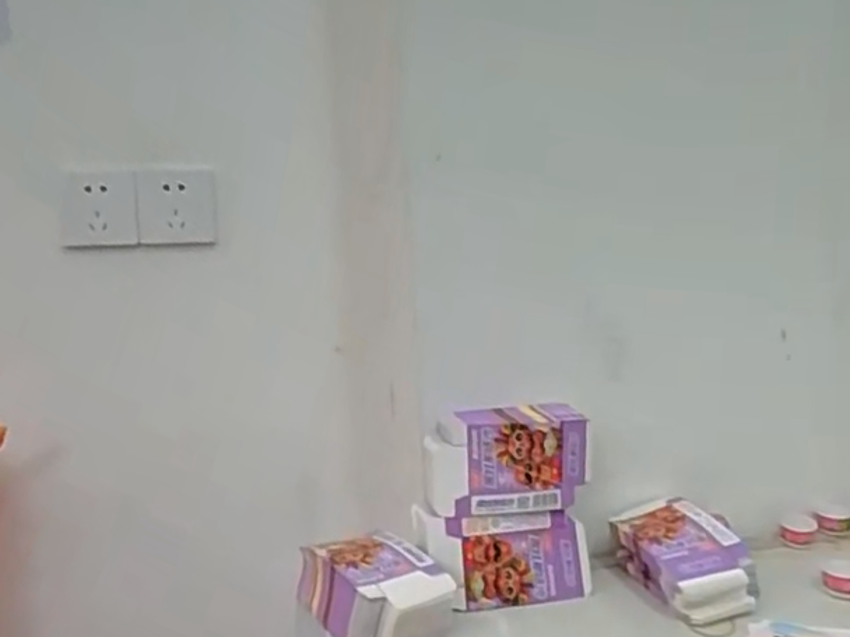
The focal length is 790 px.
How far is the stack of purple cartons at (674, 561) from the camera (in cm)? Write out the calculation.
Edge pixels: (630, 509), (753, 610)
True size ~ 15.1 cm
Size in the image = sqrt((753 - 630)**2 + (610 - 509)**2) = 159 px
Depth = focal length * true size / size in the image = 790 * 15.1 / 159 = 75.0 cm
